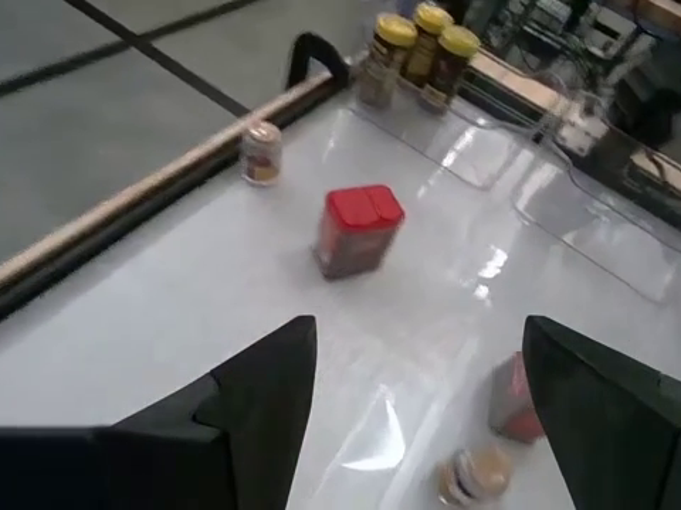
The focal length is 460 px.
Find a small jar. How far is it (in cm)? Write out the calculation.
Position in the image: (261, 149)
Endpoints: (260, 122), (260, 184)
Apparent size = 184 − 122 = 62 px
Physical size ≈ 6.5 cm
Depth = focal length × physical size / apparent size = 460 × 6.5 / 62 = 48.2 cm
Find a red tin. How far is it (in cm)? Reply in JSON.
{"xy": [361, 225], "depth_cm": 39.4}
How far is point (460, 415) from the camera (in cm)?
40.3
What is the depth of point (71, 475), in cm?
3.4
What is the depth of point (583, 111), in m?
0.725
